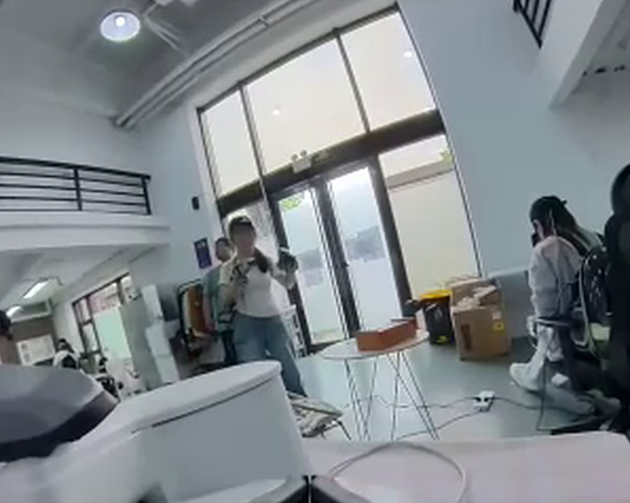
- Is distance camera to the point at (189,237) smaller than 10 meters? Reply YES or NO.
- YES.
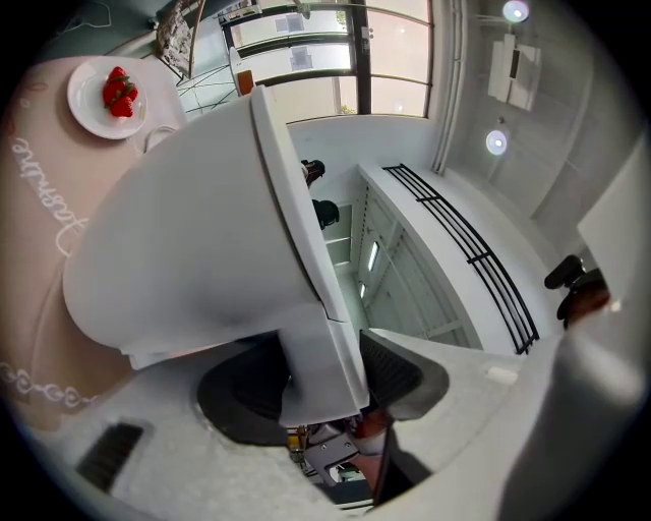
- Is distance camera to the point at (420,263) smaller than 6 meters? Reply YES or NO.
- YES.
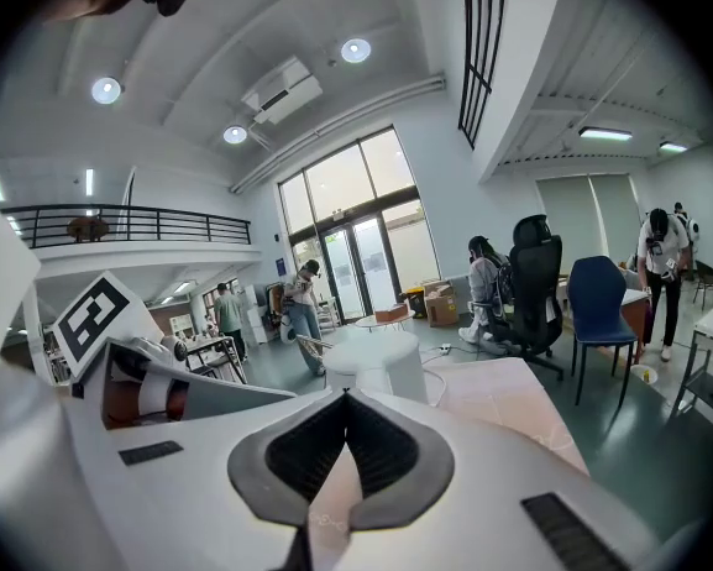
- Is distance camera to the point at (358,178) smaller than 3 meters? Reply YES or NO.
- NO.
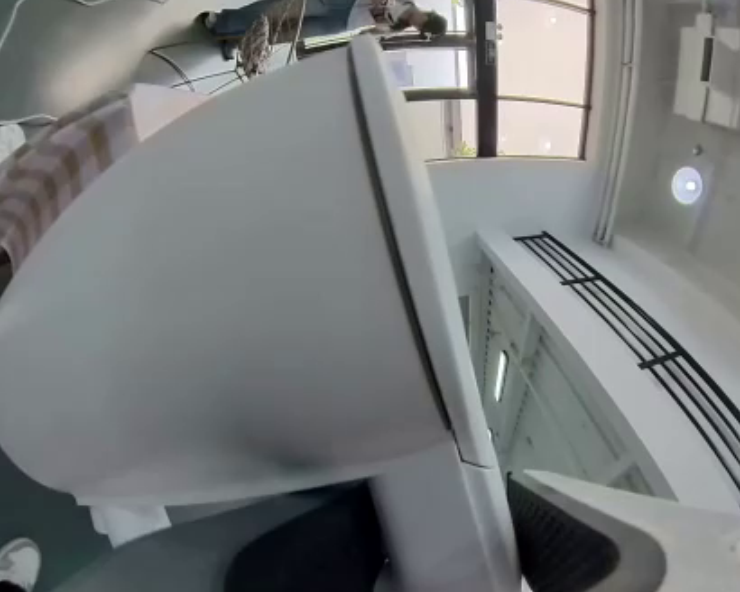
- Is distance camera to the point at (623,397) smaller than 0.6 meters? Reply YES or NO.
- NO.
